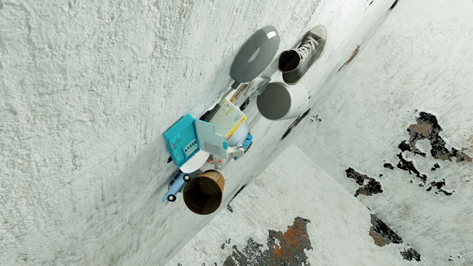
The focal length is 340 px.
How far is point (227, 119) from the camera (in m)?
1.000
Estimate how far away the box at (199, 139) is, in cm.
95.6
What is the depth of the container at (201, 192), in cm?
120.0
